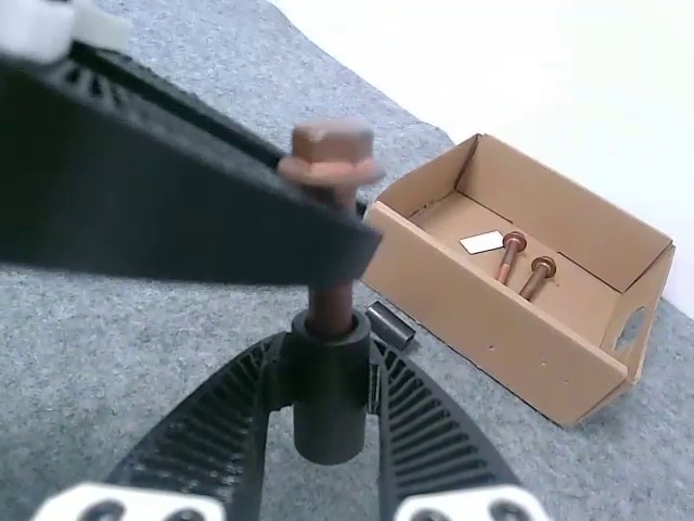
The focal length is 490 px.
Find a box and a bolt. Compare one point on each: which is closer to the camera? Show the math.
Box: at (550, 347), depth: about 29.5 cm
Bolt: at (543, 266), depth: about 41.4 cm
Comparison: 29.5 < 41.4
Answer: box
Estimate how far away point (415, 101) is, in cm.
57.7
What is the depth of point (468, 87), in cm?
52.5
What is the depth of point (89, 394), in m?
0.26
